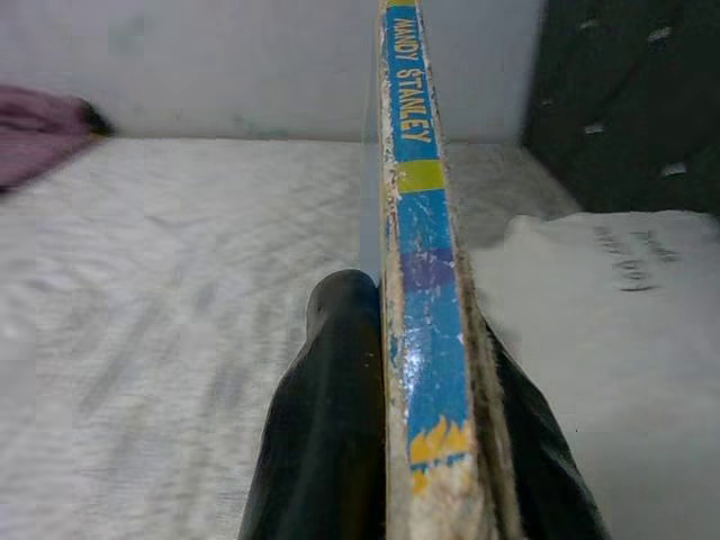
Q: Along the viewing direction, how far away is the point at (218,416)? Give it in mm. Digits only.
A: 516
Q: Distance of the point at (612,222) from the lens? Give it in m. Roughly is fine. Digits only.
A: 0.60
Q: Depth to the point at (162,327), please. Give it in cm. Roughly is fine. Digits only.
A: 64
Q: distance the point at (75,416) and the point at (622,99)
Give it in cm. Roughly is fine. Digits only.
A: 99
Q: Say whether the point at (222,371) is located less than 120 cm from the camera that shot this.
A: Yes.
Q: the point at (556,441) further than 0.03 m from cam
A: Yes.
